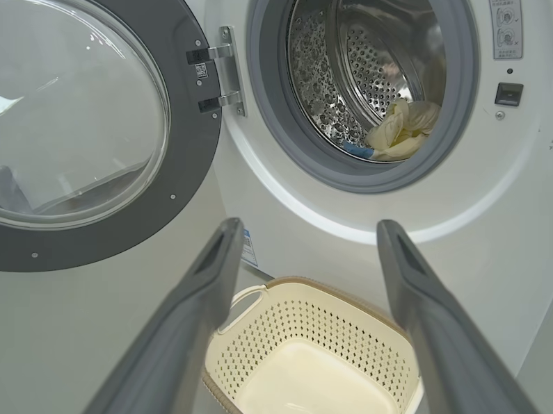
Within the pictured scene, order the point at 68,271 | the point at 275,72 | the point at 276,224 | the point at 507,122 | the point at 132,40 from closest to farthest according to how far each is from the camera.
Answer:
the point at 507,122 → the point at 132,40 → the point at 275,72 → the point at 276,224 → the point at 68,271

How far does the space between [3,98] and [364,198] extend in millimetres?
427

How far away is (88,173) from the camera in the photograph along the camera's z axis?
43.1 cm

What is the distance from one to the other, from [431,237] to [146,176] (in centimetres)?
38.3

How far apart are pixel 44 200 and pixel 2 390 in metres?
0.424

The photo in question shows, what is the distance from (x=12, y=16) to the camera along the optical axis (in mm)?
326

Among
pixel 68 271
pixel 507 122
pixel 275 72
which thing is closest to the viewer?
pixel 507 122

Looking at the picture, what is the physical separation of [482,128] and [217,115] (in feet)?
1.158

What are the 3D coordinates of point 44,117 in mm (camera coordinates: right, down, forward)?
(-251, -97, 376)

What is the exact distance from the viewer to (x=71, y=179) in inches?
16.52

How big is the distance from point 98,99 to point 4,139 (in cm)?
10.2

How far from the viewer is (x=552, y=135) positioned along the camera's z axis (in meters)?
0.277

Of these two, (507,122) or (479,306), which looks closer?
(507,122)

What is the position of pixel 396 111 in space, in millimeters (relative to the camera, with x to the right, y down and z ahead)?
(196, -156, 547)

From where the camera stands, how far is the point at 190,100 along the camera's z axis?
1.570 feet

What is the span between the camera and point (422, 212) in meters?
0.418

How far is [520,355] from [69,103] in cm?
61.2

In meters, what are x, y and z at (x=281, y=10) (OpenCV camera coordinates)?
(0.006, -0.259, 0.442)

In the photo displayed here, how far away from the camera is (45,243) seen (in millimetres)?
447

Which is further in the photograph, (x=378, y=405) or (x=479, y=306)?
(x=378, y=405)

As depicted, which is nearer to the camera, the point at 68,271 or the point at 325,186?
the point at 325,186

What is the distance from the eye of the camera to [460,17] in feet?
0.950

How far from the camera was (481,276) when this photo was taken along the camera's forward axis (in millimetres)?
390
